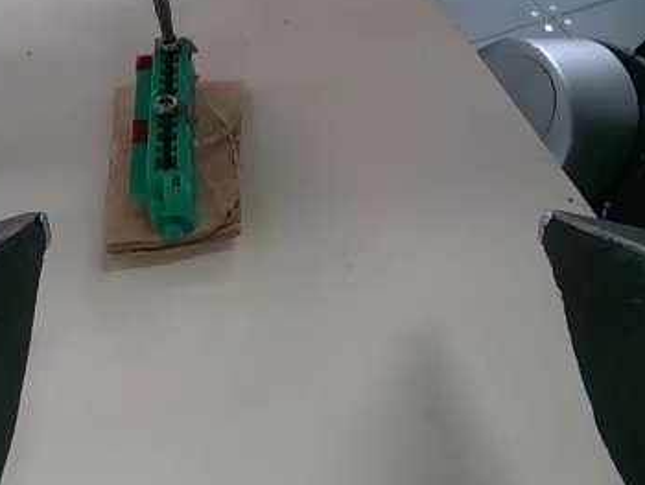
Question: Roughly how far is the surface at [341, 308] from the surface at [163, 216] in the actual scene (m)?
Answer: Around 0.038 metres.

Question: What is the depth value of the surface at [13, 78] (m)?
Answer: Depth: 0.158 metres.

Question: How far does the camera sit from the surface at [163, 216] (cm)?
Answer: Depth: 13.6 centimetres.

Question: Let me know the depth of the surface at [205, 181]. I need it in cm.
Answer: I'd estimate 14.7 centimetres.

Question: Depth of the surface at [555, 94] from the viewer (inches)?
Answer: Somewhere near 13.2 inches.

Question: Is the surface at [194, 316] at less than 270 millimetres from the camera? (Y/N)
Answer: Y

